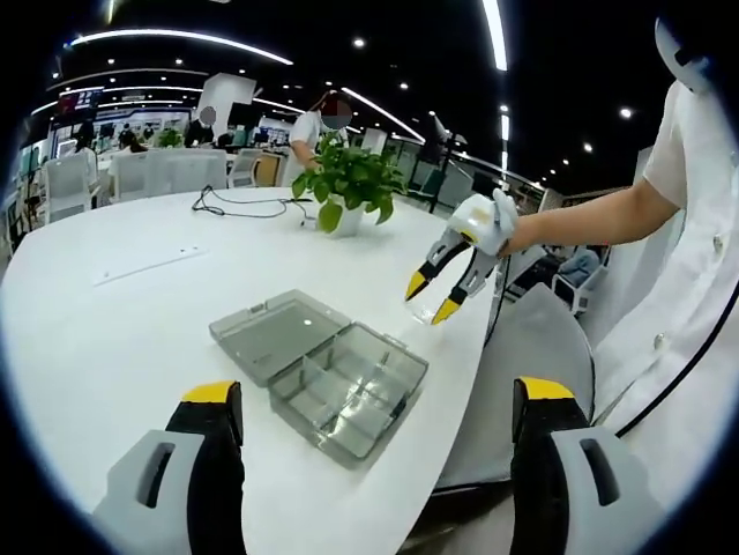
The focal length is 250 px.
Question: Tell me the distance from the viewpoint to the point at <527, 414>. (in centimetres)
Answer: Approximately 7.0 cm

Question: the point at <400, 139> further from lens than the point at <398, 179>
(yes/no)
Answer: Yes

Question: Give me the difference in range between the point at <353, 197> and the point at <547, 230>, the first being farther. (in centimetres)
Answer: Approximately 36.9 cm

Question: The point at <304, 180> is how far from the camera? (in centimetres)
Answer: Approximately 65.4 cm

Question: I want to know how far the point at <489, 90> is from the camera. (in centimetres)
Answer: Approximately 276.1 cm

